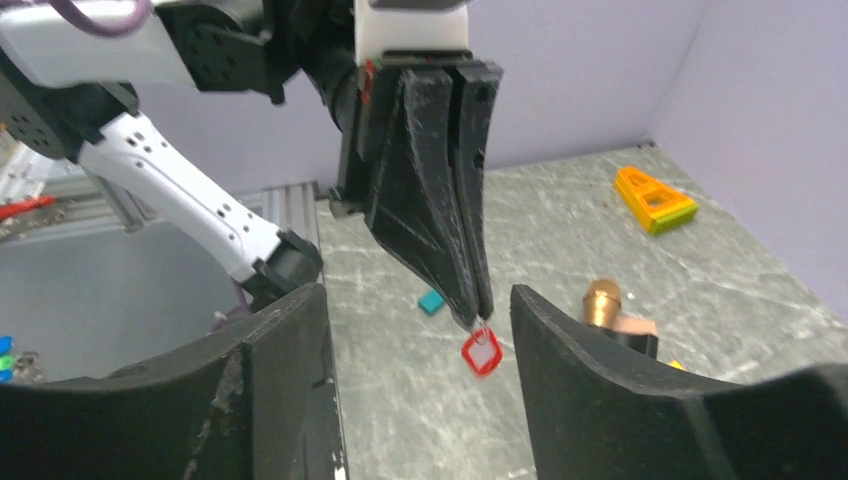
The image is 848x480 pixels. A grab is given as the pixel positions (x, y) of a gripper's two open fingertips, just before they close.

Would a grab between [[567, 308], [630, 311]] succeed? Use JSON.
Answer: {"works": true}

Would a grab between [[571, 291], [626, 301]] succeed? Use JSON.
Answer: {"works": true}

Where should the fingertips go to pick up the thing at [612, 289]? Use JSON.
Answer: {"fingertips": [[574, 305], [623, 312]]}

